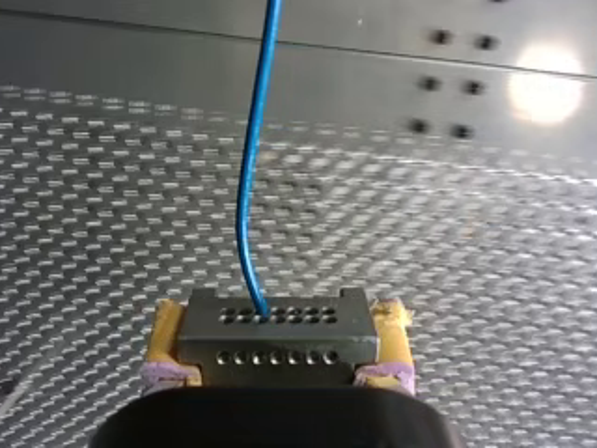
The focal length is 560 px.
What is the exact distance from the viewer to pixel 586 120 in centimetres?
41.0

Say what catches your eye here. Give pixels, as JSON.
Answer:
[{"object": "connector", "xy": [275, 335]}]

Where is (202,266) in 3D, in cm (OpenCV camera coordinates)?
(-7.9, 3.5, 45.9)

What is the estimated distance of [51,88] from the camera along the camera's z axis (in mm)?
419

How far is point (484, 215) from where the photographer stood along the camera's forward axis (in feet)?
1.428

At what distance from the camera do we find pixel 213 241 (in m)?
0.452

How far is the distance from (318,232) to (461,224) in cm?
11.0

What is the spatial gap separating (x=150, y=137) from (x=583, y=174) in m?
0.322

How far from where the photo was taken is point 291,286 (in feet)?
1.515

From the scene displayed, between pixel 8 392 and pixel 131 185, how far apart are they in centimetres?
24.1

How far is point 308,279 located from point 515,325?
6.77 inches

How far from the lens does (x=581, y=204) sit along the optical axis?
0.430 metres

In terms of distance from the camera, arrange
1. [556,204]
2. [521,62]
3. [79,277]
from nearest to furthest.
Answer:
[521,62], [556,204], [79,277]

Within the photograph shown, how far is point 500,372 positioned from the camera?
0.478m

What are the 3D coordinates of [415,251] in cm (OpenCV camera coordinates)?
(9.2, 2.1, 44.8)

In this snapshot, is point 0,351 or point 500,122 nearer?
point 500,122

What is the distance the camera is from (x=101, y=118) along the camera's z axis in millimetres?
424

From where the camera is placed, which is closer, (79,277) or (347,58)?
(347,58)
